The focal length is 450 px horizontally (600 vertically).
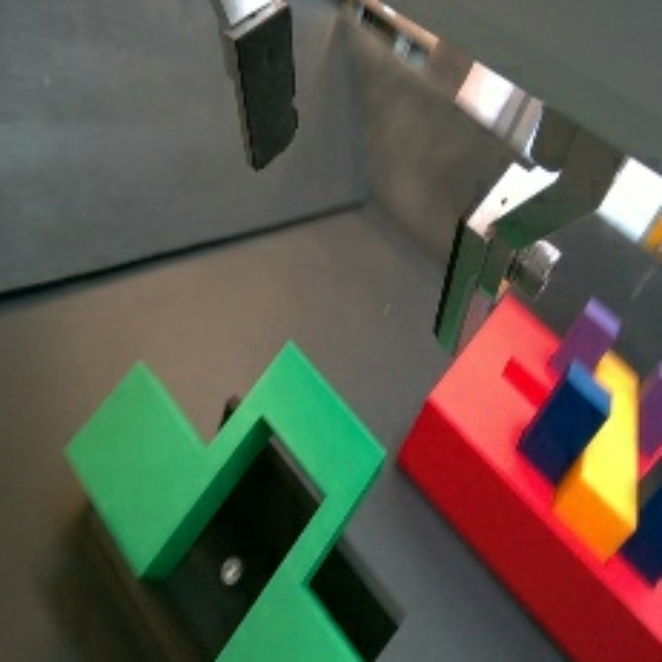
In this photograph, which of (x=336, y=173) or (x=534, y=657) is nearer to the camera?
(x=534, y=657)

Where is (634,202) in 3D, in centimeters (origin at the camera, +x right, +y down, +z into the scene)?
(42.5, -13.5, 61.7)

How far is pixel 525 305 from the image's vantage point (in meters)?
0.56

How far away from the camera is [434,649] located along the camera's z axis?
10.29 inches

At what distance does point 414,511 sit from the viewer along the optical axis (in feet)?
1.05

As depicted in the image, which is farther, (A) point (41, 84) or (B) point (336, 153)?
(B) point (336, 153)

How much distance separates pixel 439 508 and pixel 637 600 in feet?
0.41

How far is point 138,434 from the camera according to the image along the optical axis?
20.6cm

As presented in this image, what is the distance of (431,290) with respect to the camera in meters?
0.55

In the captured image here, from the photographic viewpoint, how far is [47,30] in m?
0.31

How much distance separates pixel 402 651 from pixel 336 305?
0.24 m

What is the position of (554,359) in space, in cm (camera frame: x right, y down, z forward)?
(21.1, 2.0, 42.1)

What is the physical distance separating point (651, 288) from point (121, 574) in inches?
21.76

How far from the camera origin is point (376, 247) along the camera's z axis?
22.00 inches

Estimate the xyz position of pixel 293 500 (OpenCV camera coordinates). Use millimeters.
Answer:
(-19, 64, 226)

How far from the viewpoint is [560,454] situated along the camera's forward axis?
0.30m

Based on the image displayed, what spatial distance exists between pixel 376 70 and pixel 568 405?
0.45 metres

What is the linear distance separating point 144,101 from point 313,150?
8.71 inches

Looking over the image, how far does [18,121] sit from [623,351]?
0.60 m

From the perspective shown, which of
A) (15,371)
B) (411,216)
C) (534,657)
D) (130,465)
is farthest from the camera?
(411,216)

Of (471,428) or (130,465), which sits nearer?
(130,465)

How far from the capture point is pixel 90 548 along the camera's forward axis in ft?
0.60

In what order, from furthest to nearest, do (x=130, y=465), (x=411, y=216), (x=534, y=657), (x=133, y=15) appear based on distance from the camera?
1. (x=411, y=216)
2. (x=133, y=15)
3. (x=534, y=657)
4. (x=130, y=465)
